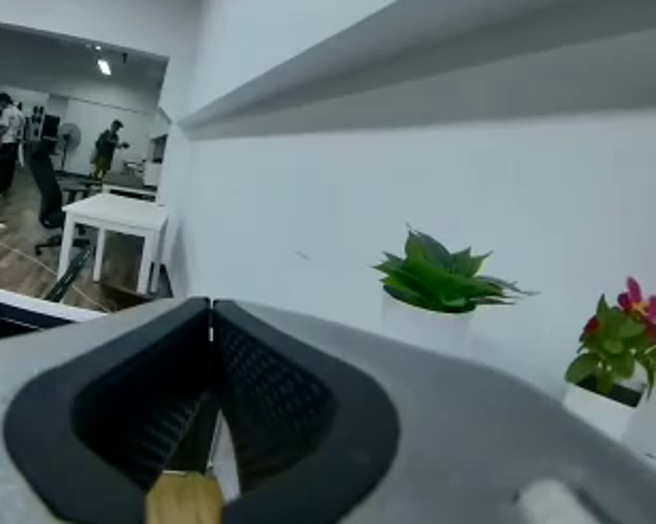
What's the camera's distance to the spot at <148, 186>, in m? Depth: 2.957 metres.
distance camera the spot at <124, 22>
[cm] 189.7 centimetres.
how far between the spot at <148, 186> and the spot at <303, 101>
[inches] Estimated: 105.9 inches.
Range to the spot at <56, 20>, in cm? It's about 155.1 centimetres away.
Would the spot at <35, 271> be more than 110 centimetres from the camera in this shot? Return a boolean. true
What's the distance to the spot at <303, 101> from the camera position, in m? Roughly 0.951 metres from the viewpoint.
